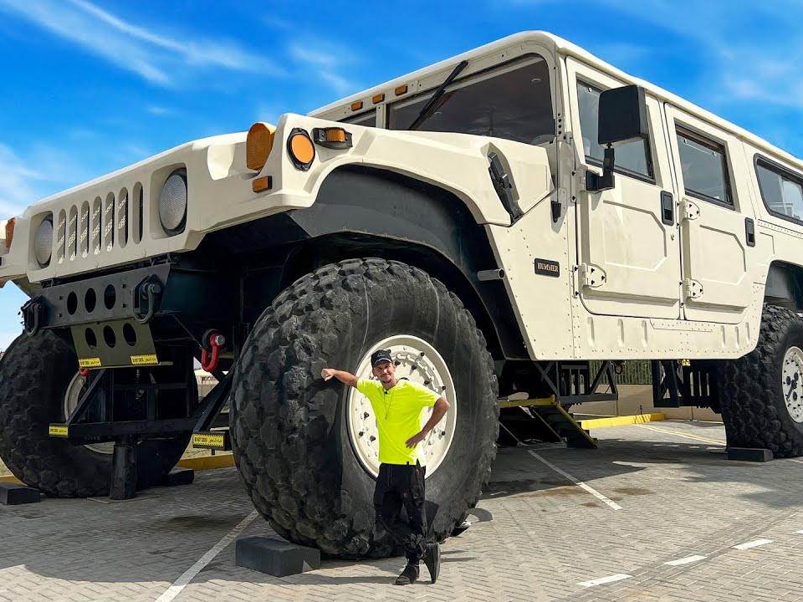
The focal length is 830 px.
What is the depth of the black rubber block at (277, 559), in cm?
390.6
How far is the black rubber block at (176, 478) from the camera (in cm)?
719.5
